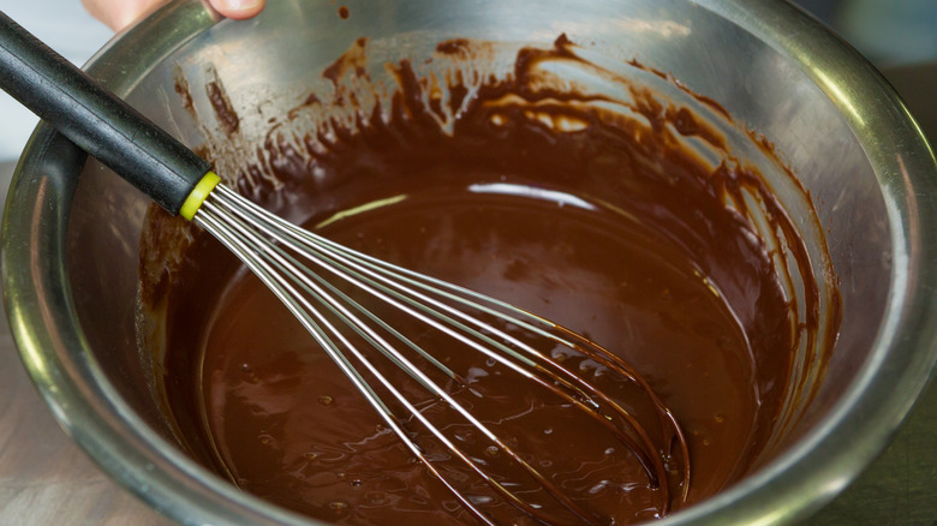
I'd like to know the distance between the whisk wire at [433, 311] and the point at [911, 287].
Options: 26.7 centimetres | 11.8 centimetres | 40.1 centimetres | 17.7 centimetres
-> 11.8 centimetres
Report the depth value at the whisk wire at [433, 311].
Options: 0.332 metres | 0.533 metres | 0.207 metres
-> 0.332 metres
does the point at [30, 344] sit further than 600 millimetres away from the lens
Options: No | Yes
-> No
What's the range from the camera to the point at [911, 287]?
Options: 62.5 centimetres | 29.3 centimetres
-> 29.3 centimetres
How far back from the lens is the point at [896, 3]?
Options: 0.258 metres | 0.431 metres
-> 0.431 metres
